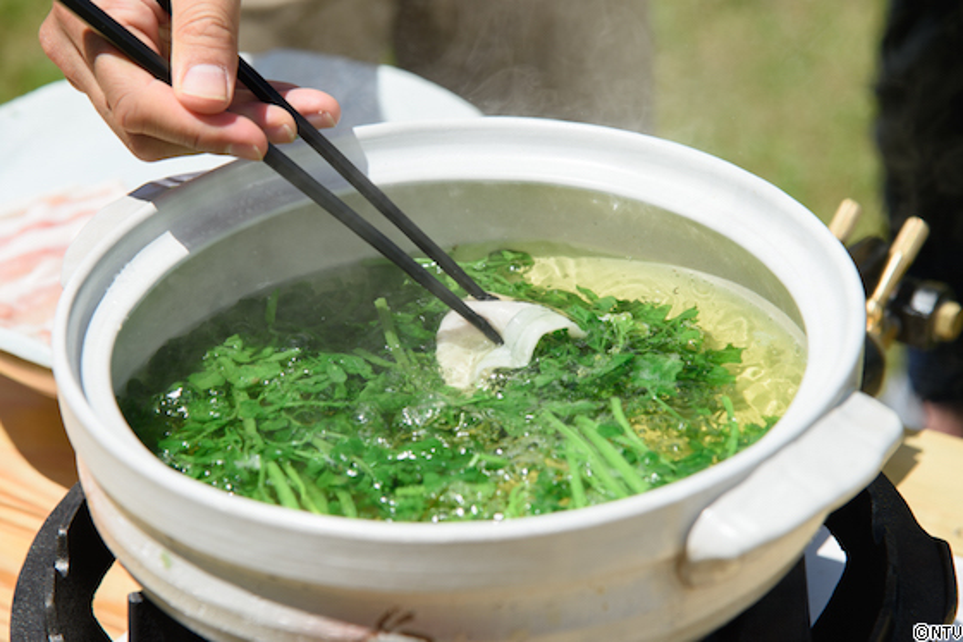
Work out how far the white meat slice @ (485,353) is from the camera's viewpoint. approximately 554 millimeters
